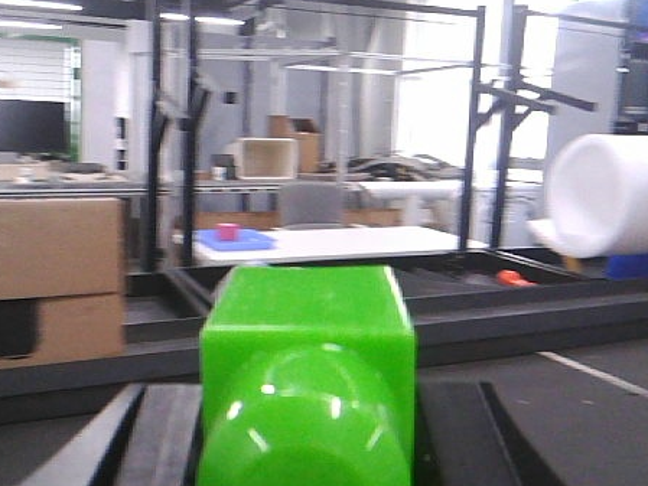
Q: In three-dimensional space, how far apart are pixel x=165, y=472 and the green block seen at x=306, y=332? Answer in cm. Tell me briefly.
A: It's about 2.8 centimeters.
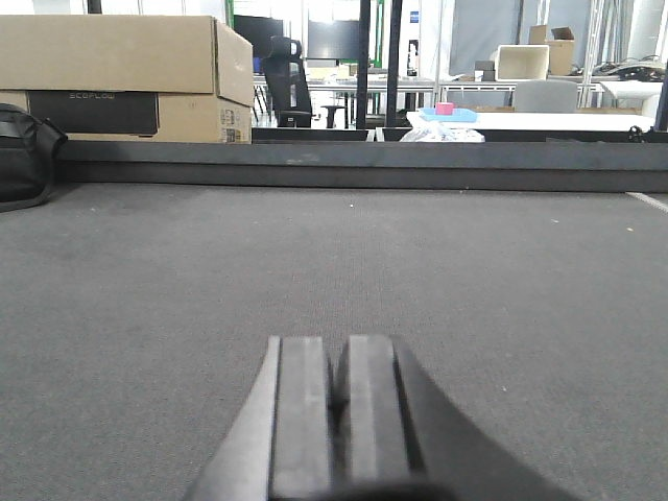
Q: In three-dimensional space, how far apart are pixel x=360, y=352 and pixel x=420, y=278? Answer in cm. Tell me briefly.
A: It's about 46.1 centimeters.
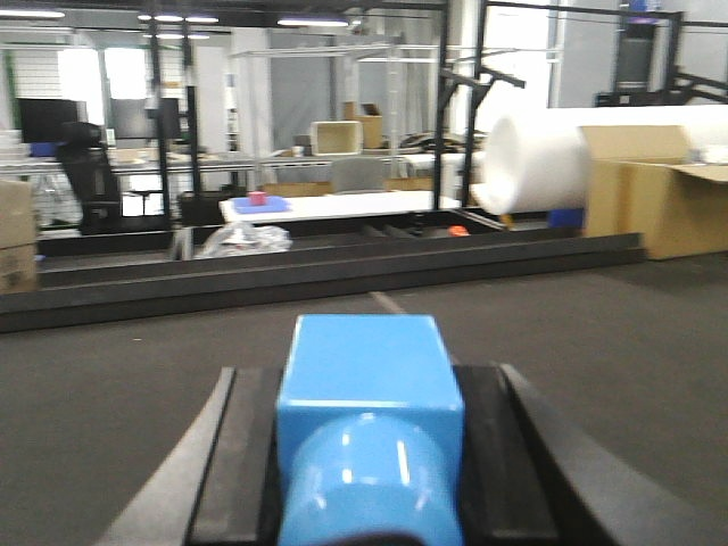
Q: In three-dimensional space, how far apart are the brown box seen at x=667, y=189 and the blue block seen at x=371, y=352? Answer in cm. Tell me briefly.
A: It's about 140.1 centimeters.
